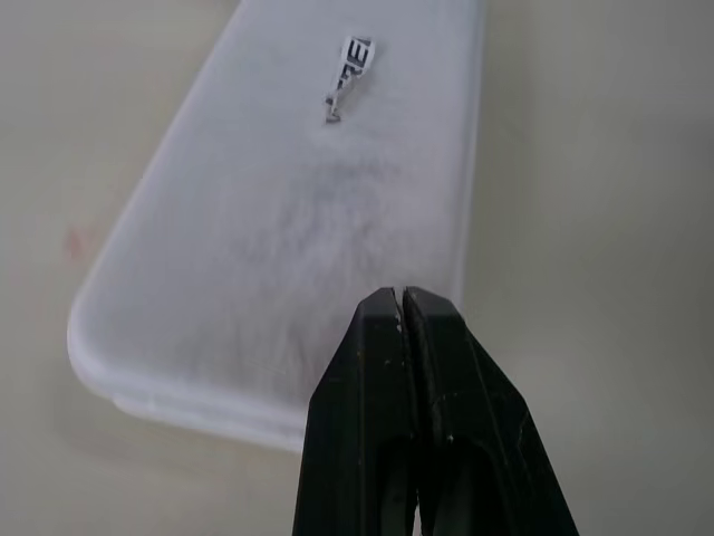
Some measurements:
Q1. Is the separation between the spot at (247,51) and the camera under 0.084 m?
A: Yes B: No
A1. B

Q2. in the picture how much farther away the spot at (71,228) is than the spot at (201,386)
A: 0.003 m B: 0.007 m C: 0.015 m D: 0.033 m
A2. D

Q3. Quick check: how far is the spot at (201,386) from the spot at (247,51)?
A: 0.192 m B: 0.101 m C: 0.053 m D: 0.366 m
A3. B

